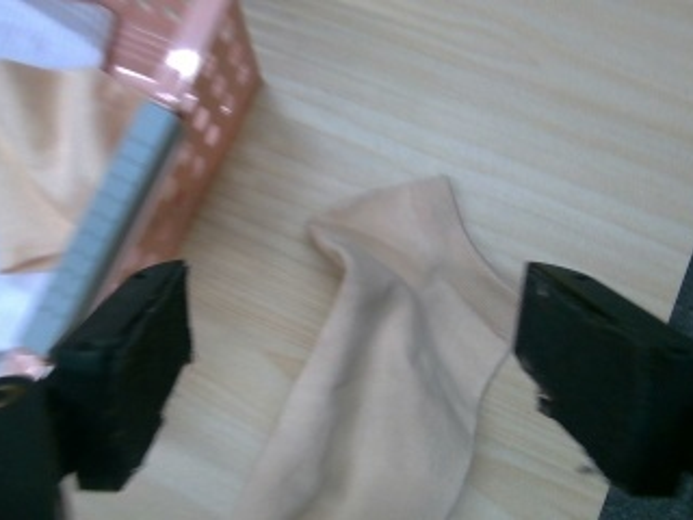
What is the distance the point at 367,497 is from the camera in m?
0.193

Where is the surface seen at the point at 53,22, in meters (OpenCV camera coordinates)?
(-0.139, -0.113, 0.211)

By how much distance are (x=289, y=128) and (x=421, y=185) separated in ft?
0.217

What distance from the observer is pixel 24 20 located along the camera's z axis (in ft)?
0.683

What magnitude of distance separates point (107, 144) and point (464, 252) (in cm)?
15.3

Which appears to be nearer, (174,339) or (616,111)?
(174,339)

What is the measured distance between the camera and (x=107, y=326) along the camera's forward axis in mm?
69

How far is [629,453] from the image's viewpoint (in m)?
0.068

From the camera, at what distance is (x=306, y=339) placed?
0.664 ft

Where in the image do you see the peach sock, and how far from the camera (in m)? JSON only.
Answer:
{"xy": [395, 347], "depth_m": 0.194}

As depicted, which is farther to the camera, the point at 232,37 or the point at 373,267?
the point at 373,267

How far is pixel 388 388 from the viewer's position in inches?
7.74

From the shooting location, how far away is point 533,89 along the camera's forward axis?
217mm

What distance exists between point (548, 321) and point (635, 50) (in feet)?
0.626

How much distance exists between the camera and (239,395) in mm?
200

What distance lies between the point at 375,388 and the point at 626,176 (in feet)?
0.459

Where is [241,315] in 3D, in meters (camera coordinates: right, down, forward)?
(-0.047, 0.024, 0.205)

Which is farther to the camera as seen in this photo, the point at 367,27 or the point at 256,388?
the point at 367,27
